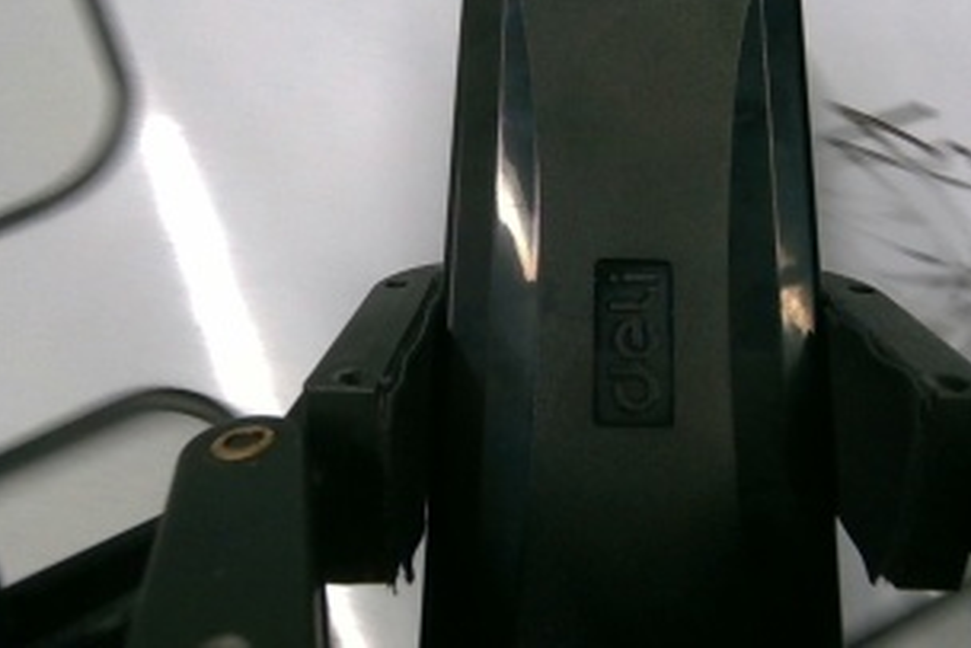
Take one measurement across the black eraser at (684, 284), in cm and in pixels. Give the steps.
Physical size ≈ 4.0 cm
Edges: (448, 284), (816, 284)
Apparent size = 816 - 448 = 368 px
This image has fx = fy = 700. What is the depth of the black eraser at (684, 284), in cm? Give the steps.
Depth = focal length × physical size / apparent size = 700 × 4.0 / 368 = 7.6 cm
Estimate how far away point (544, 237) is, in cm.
7.7
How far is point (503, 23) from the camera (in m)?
0.086
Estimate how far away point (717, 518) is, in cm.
6.9
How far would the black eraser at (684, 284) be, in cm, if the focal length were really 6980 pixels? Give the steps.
Depth = focal length × physical size / apparent size = 6980 × 4.0 / 368 = 75.9 cm
